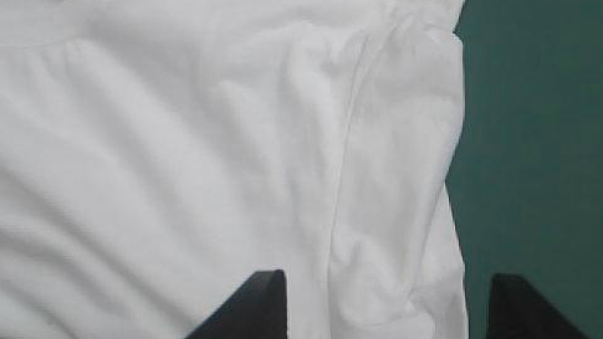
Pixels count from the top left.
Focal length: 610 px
- how far is the T-shirt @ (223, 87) away from the gripper tips
Answer in meters.
- 0.28m.
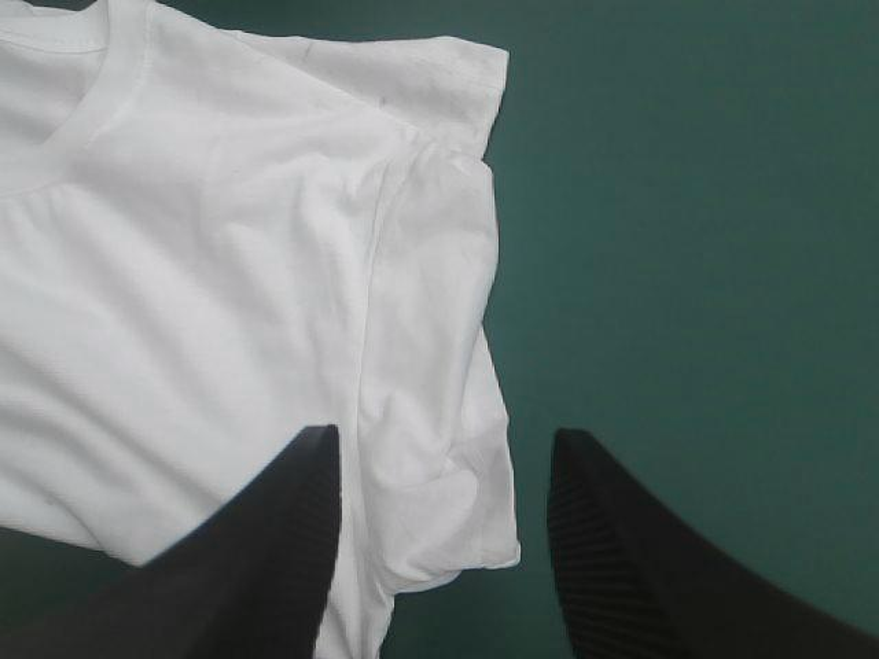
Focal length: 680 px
- how far is the T-shirt @ (249, 223) away from the gripper tips
Answer in meters.
- 0.28m.
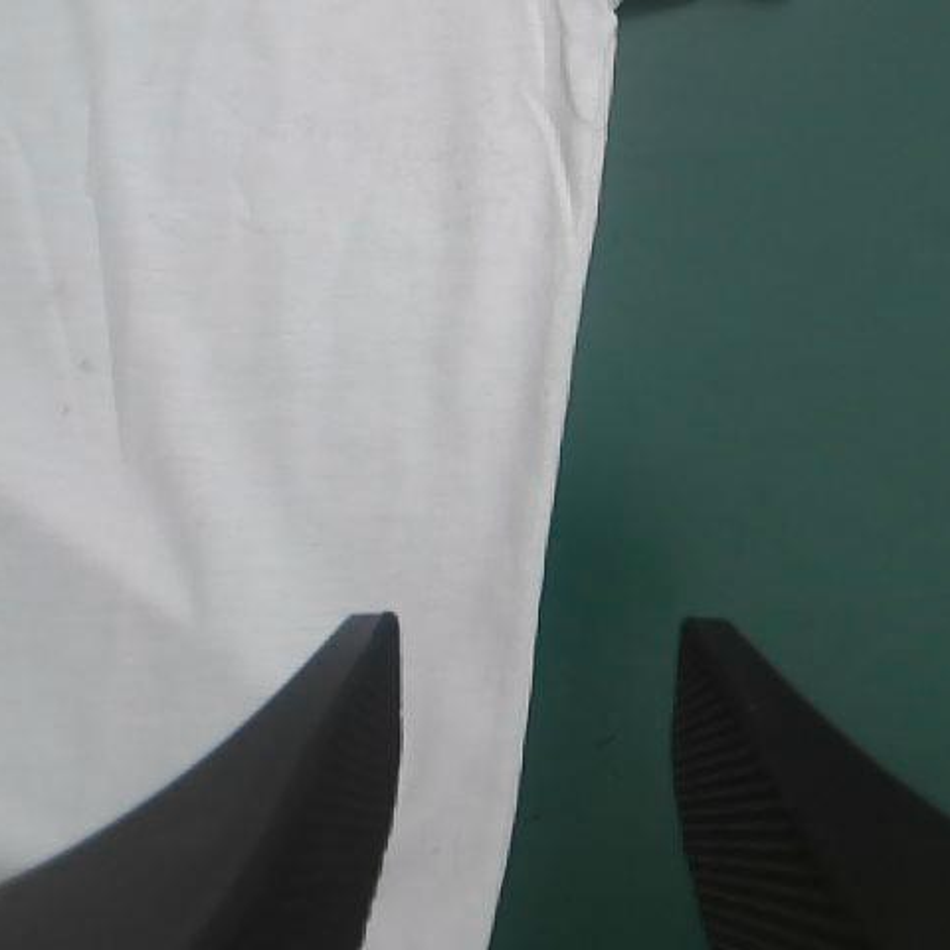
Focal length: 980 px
- how far is the T-shirt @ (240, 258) away from the gripper tips
Answer in meters.
- 0.22m.
